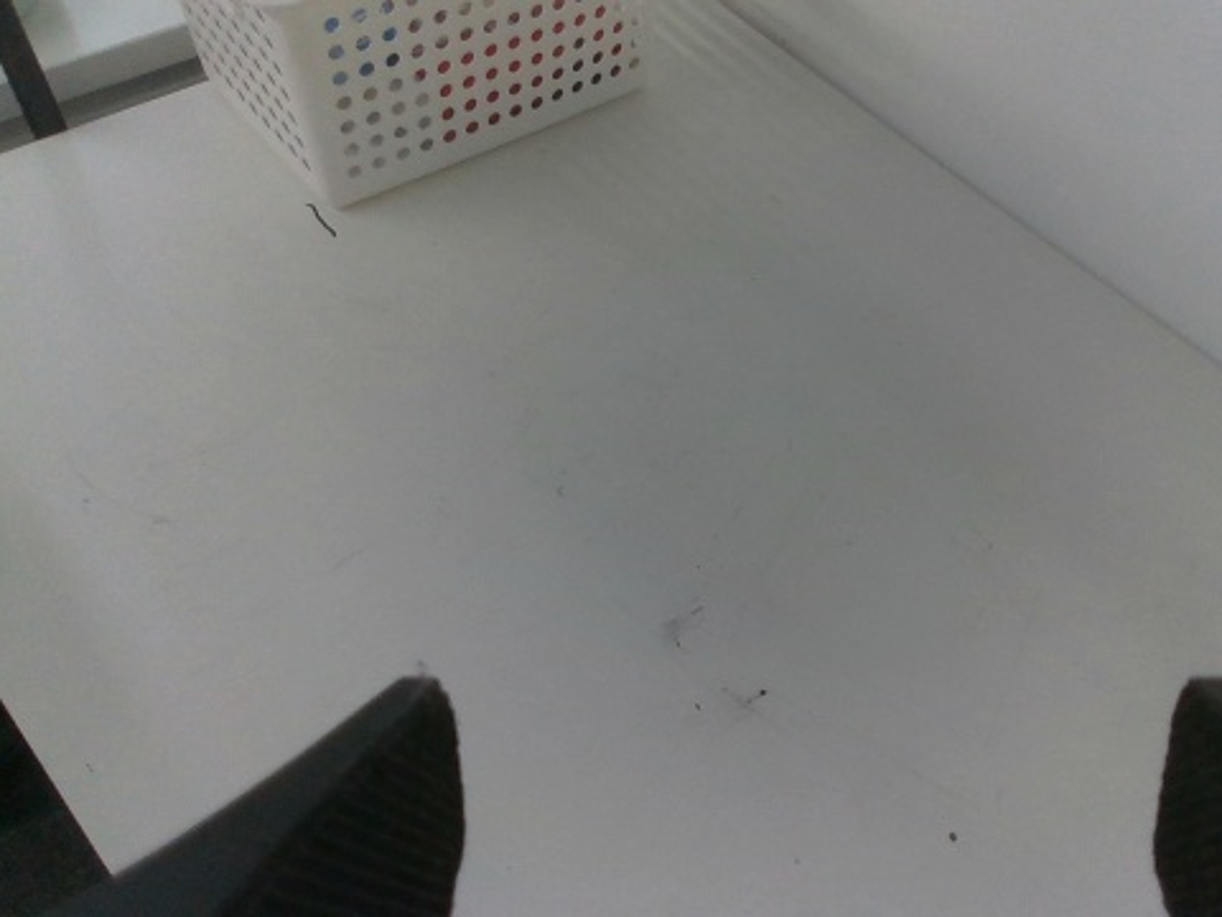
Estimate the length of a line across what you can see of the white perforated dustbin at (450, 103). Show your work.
Physical size ≈ 22.0 cm
Edges: (232, 103), (599, 103)
Apparent size = 599 - 232 = 367 px
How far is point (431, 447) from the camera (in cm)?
58.0
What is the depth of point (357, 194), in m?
0.667
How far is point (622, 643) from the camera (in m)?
0.528
